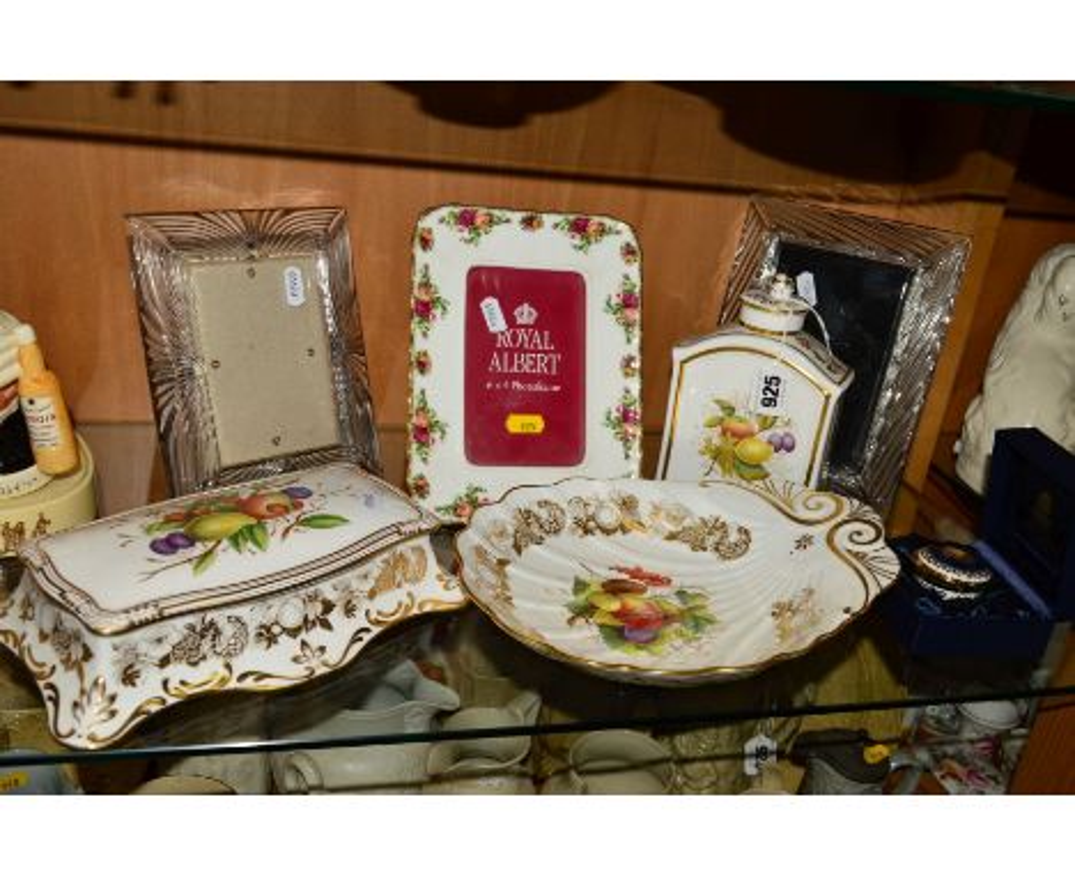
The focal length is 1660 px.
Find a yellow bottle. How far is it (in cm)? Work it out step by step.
Pixel: (44, 407)
Opposite edges: (21, 325), (60, 474)
Size in the image = √((60 − 21)² + (474 − 325)²) = 154 px
Real size ≈ 10.1 cm
Distance from the camera = focal length × real size / size in the image = 1660 × 10.1 / 154 = 108.9 cm
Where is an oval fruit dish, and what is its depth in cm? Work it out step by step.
Pixel: (674, 575)
Opposite edges: (462, 575), (894, 571)
Size in the image = √((894 − 462)² + (575 − 571)²) = 432 px
Real size ≈ 29.0 cm
Distance from the camera = focal length × real size / size in the image = 1660 × 29.0 / 432 = 111.4 cm
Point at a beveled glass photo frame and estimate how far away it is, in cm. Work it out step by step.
Pixel: (862, 322)
Opposite edges: (828, 208), (887, 511)
Size in the image = √((887 − 828)² + (511 − 208)²) = 309 px
Real size ≈ 22.3 cm
Distance from the camera = focal length × real size / size in the image = 1660 × 22.3 / 309 = 119.8 cm
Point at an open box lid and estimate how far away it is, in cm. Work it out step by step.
Pixel: (223, 548)
Opposite edges: (40, 584), (416, 506)
Size in the image = √((416 − 40)² + (584 − 506)²) = 384 px
Real size ≈ 23.6 cm
Distance from the camera = focal length × real size / size in the image = 1660 × 23.6 / 384 = 102.0 cm
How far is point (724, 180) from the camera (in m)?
1.241
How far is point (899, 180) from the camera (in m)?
1.246
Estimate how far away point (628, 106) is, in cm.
118.2
